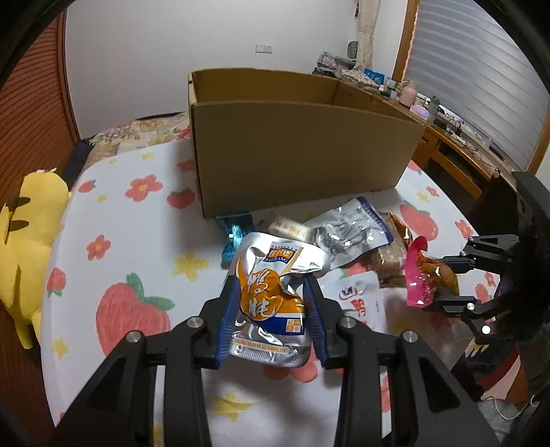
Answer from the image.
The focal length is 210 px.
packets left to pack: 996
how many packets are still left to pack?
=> There are 996 packets left to pack.
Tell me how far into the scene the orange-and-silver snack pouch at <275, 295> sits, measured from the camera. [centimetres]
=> 11.0 centimetres
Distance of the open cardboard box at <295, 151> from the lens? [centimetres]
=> 18.7 centimetres
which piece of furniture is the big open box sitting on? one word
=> Table
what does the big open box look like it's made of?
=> It looks like it's made of brown cardboard.
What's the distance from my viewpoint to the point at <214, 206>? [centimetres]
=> 20.6 centimetres
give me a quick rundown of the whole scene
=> A table with a white strawberry-and-flower print holds a big open box and a bunch of snack packets in front of it. Black gripper fingers are in the foreground, and another black gripper on the right is by a dark pink packet. There's a yellow plush-looking thing on the left and a cluttered wooden desk by the window blinds at the back.
